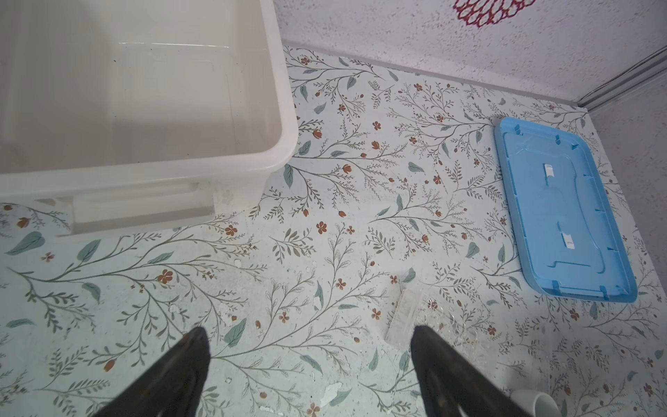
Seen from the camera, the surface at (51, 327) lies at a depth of 9.7 in.
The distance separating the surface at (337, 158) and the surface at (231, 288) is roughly 9.5 in.
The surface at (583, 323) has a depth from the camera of 15.7 in.
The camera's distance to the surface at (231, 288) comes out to 11.7 in.
